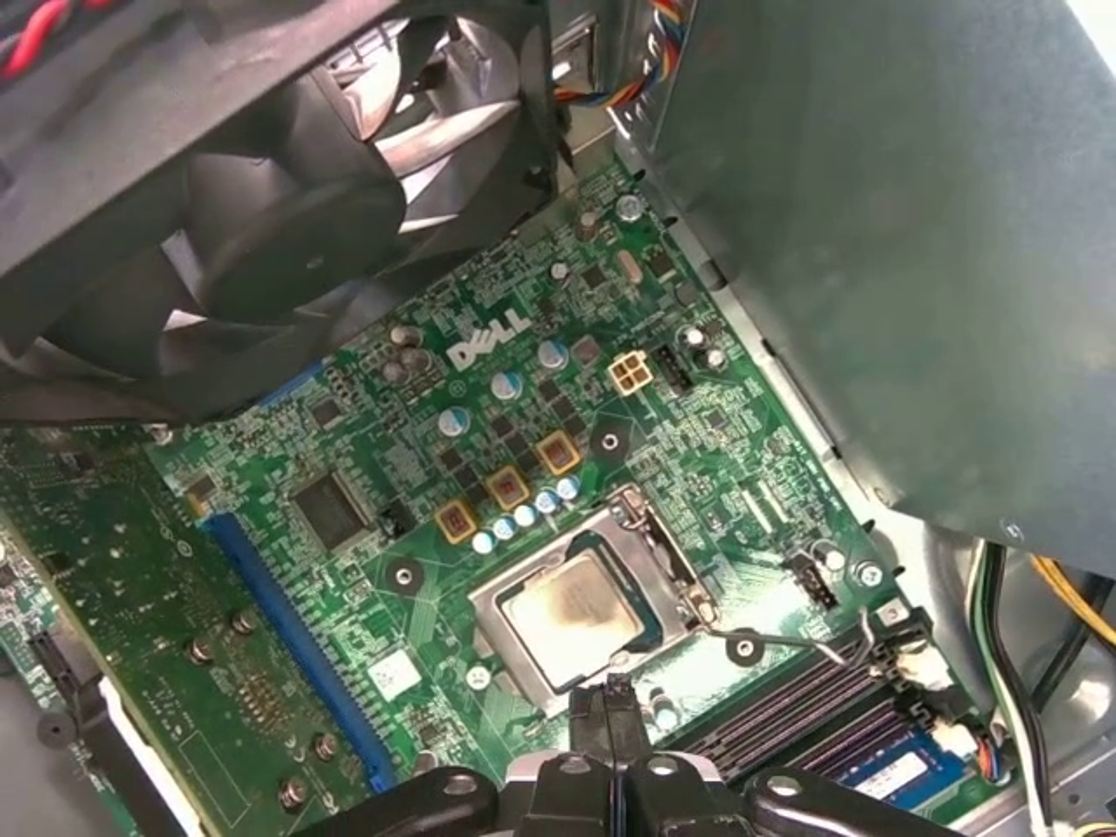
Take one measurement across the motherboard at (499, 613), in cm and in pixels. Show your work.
Real size ≈ 18.4 cm
Edge pixels: (165, 760), (823, 471)
Size in the image = sqrt((823 - 165)^2 + (760 - 471)^2) = 719 px
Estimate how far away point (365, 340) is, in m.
0.21
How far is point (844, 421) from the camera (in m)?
0.20
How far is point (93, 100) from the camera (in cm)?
6.7
